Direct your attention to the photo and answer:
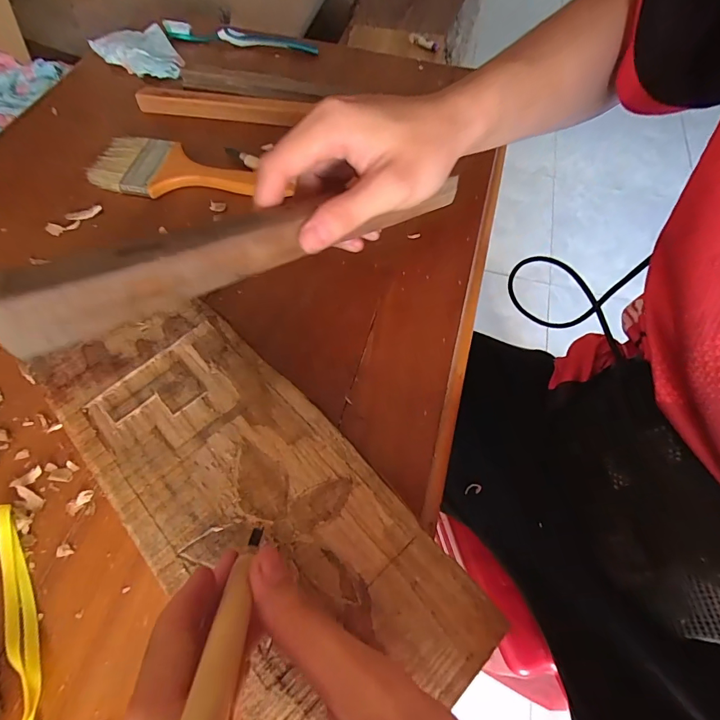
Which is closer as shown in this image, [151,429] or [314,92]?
[151,429]

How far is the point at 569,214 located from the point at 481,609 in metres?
1.479

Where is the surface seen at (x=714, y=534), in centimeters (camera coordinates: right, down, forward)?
(21.6, 10.7, 24.0)

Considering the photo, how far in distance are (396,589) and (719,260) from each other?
248 mm

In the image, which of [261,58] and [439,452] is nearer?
[439,452]

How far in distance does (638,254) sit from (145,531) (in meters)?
1.471

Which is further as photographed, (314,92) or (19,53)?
(19,53)

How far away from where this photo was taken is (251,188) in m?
0.362

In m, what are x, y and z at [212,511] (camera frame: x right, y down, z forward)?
(-0.077, 0.079, 0.206)

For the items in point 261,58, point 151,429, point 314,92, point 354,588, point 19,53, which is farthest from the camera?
point 19,53

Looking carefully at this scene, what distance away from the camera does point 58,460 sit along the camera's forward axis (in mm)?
255

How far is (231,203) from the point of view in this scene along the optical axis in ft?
1.184

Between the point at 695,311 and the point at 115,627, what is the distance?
14.86 inches

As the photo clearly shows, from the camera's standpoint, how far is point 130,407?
9.15 inches

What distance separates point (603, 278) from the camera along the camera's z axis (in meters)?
1.248

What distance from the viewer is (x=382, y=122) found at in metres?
0.221

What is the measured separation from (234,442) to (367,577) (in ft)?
0.331

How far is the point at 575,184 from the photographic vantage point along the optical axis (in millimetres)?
1328

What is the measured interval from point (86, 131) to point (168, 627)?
19.55 inches

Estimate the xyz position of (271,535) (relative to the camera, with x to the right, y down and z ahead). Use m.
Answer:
(-0.045, 0.090, 0.202)

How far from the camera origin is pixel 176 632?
4.95 inches

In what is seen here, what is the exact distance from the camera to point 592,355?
0.383 meters

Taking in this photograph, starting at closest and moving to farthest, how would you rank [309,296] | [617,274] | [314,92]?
[309,296], [314,92], [617,274]
